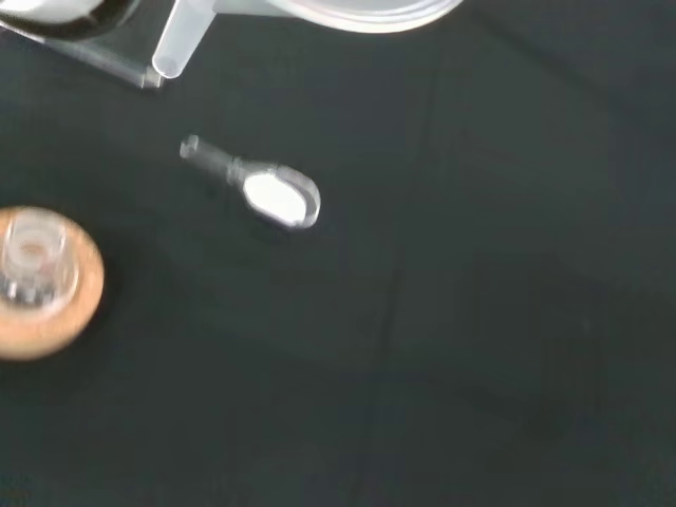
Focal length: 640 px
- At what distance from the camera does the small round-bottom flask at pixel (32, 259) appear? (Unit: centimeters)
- Measured from the camera, the small round-bottom flask at pixel (32, 259) is 32.3 cm away.
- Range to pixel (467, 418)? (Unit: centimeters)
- Seen from the camera, pixel (467, 418) lies at a depth of 49.5 cm.
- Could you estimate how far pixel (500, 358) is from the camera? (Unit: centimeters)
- Along the camera's viewing axis, pixel (500, 358) is 52.9 cm out.
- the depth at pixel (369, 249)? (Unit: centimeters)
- In camera coordinates, pixel (369, 249) has a depth of 50.1 cm.
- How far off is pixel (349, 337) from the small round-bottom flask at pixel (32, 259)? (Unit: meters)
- As the crow flies, the small round-bottom flask at pixel (32, 259) to pixel (349, 337) is 0.223 m.
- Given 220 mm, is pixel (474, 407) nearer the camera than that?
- Nope
